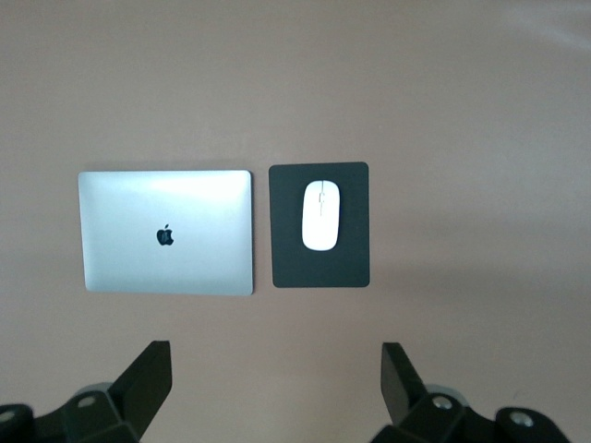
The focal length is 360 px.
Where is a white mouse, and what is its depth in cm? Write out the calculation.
Location: (323, 196)
Edge pixels: (320, 180), (320, 250)
Size in the image = 250 − 180 = 70 px
True size ≈ 11.4 cm
Distance from the camera = focal length × true size ÷ size in the image = 360 × 11.4 ÷ 70 = 58.6 cm
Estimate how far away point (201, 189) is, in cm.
59.9
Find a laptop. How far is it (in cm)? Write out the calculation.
Location: (164, 231)
Edge pixels: (81, 233), (251, 233)
Size in the image = 251 − 81 = 170 px
True size ≈ 30.4 cm
Distance from the camera = focal length × true size ÷ size in the image = 360 × 30.4 ÷ 170 = 64.4 cm
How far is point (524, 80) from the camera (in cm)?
55.2
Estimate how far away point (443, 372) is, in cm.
61.0
